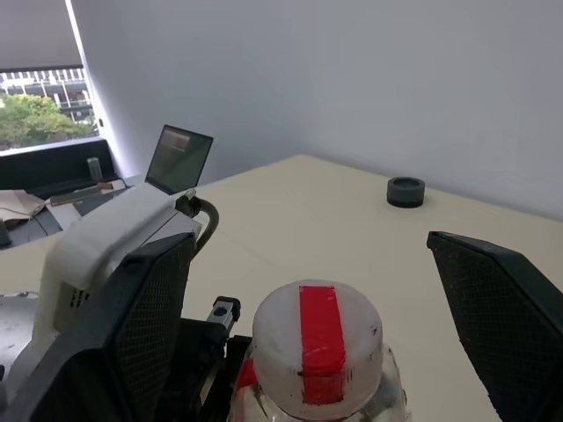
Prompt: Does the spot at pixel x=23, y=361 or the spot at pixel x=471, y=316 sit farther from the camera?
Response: The spot at pixel x=23, y=361.

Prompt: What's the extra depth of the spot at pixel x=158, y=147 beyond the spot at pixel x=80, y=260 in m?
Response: 0.896m.

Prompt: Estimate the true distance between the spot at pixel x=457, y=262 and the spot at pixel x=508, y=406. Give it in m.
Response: 0.032m.

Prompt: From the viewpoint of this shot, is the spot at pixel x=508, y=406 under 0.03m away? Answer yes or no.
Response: No.

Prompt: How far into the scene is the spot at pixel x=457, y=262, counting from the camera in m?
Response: 0.088m.

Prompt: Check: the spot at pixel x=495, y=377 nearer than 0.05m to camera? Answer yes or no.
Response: No.

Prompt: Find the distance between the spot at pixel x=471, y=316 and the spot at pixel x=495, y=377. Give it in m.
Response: 0.014m.

